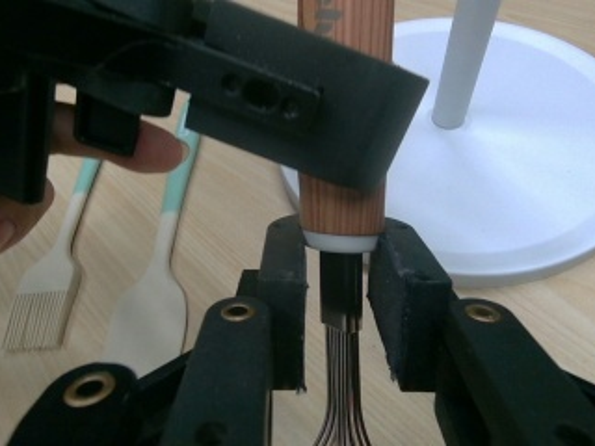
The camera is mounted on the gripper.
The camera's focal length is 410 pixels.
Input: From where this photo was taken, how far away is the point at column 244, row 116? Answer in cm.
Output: 5.9 centimetres.
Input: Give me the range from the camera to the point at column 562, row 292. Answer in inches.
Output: 7.3 inches.
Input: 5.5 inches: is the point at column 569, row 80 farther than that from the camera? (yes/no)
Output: Yes.
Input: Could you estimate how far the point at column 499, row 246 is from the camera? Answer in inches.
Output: 7.5 inches.
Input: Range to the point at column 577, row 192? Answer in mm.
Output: 200 millimetres.
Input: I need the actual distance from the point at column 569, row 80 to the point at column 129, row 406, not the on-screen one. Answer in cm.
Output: 28.8 centimetres.
